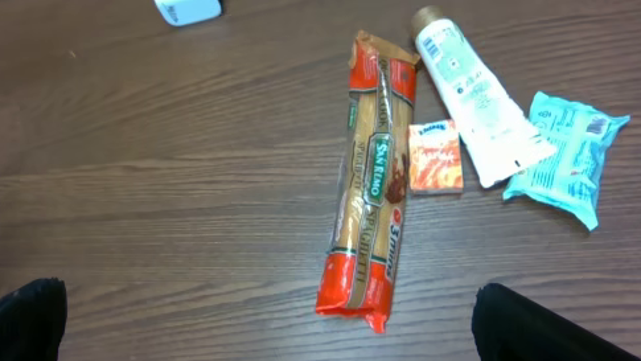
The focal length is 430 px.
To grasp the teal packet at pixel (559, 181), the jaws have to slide right.
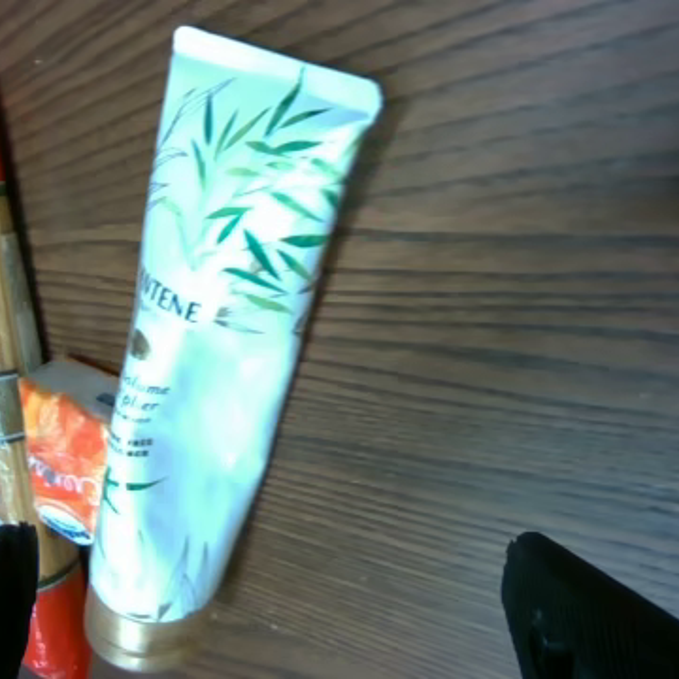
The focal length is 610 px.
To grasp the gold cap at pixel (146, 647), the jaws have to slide left.
